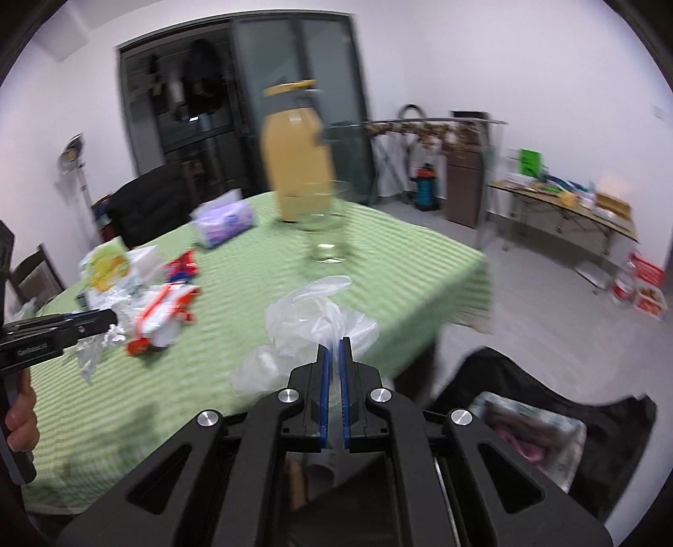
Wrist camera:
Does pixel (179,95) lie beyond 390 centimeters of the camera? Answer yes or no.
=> No
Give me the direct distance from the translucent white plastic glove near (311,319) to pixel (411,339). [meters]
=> Around 0.185 meters
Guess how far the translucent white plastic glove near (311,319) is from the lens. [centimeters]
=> Around 13.5 centimeters
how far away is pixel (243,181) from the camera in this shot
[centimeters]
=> Around 346.7 centimeters
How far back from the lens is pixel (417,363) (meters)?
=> Around 0.424 meters
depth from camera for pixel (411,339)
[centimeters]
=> Around 28.3 centimeters
